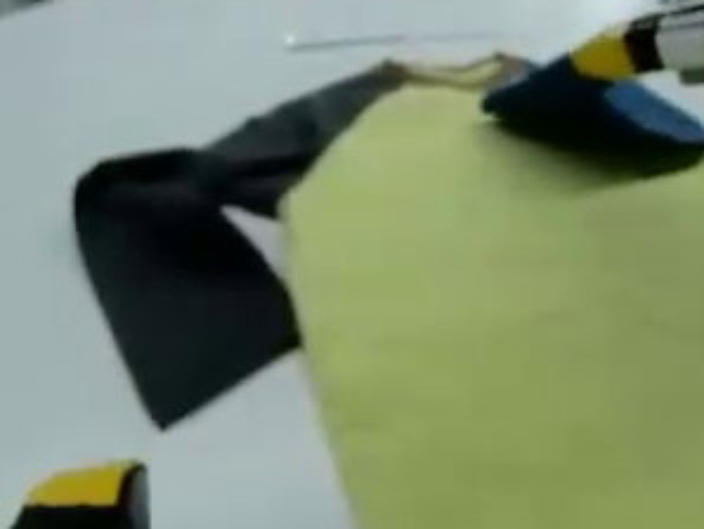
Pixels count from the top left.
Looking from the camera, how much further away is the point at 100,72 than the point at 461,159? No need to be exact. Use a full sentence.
The additional distance from the camera to the point at 100,72, beyond the point at 461,159, is 17 centimetres.
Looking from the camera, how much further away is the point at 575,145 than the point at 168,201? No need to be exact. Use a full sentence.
The additional distance from the camera to the point at 575,145, beyond the point at 168,201, is 7 centimetres.
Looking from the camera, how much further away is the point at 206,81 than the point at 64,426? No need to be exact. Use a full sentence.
The additional distance from the camera to the point at 206,81, beyond the point at 64,426, is 24 centimetres.
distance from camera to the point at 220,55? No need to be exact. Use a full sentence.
The camera is separated from the point at 220,55 by 49 centimetres.
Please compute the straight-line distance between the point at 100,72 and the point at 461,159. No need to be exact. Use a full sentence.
The distance from the point at 100,72 to the point at 461,159 is 43 centimetres.
